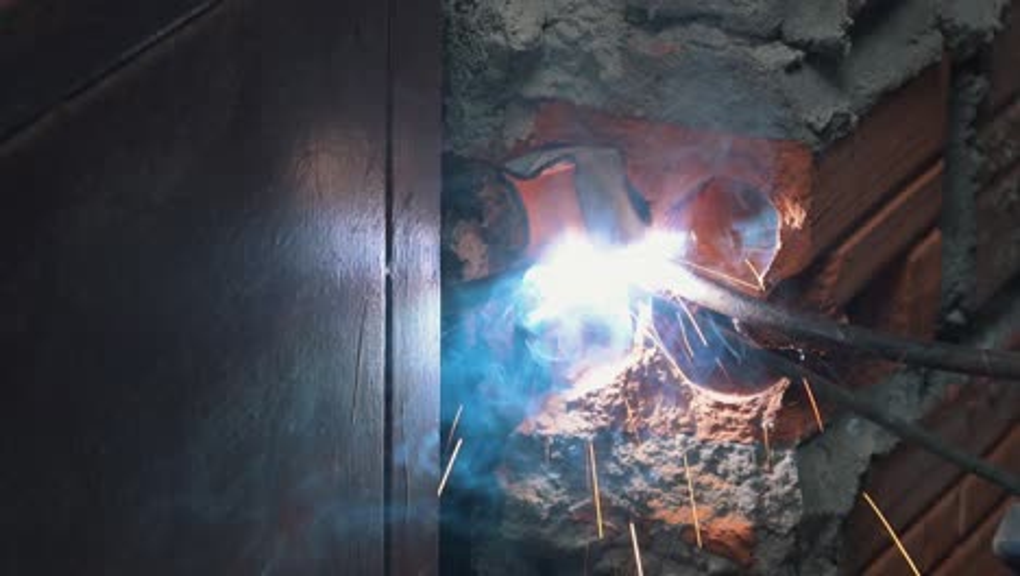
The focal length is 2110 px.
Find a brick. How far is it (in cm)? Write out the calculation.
Location: (772, 169)
Edge pixels: (515, 151), (929, 164)
Apparent span = sqrt((929 - 515)^2 + (164 - 151)^2) = 414 px
Actual span: about 13.0 cm
Depth = focal length * actual span / apparent span = 2110 * 13.0 / 414 = 66.3 cm
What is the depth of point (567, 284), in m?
0.684
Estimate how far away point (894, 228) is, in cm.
69.4
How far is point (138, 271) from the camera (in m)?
0.500
